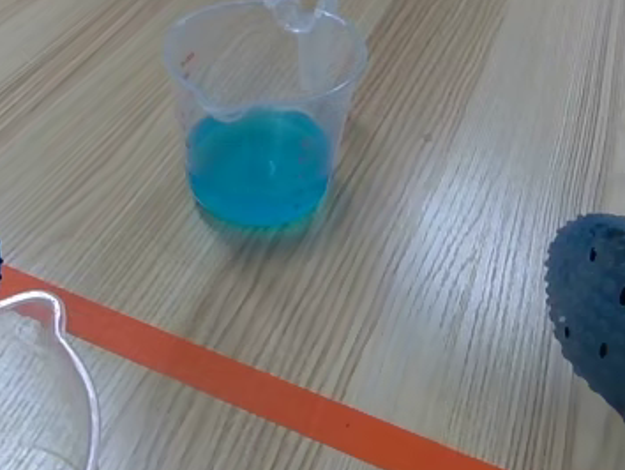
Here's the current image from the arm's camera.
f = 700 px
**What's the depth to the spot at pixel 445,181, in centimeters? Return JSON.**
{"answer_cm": 39.3}

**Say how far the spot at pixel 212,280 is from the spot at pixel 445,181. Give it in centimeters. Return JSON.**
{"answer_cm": 14.5}

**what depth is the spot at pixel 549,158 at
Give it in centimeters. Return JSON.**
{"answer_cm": 41.4}

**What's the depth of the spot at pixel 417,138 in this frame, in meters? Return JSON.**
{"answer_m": 0.416}

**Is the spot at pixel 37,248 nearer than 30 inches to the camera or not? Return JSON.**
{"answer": true}

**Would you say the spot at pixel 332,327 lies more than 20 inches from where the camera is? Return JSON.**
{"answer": false}

